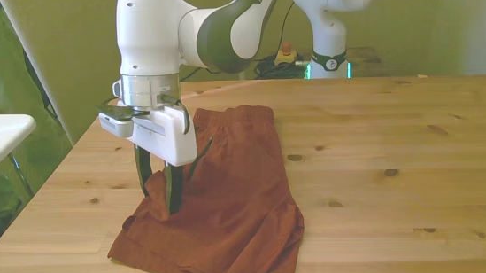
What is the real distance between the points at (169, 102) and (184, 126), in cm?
4.6
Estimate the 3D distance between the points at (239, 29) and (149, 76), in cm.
14.7
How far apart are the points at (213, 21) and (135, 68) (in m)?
0.132
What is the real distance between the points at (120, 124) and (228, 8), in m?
0.291
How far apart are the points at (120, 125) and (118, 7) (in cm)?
21.9
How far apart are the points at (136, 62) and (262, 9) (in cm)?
20.7
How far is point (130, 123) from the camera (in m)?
0.585
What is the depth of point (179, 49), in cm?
55.6
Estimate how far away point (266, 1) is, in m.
0.562
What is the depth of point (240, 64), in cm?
52.3
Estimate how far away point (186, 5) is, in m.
0.557
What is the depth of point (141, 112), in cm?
52.6
